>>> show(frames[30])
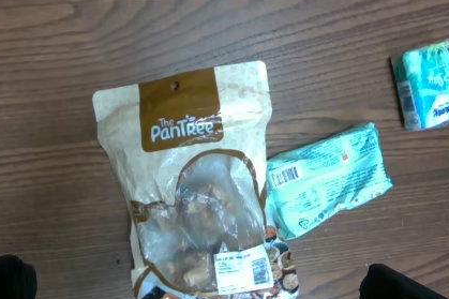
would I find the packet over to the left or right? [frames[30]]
Right
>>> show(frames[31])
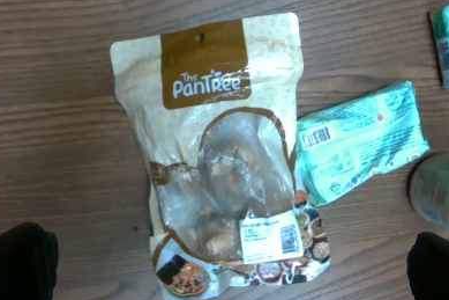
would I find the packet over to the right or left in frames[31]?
Right
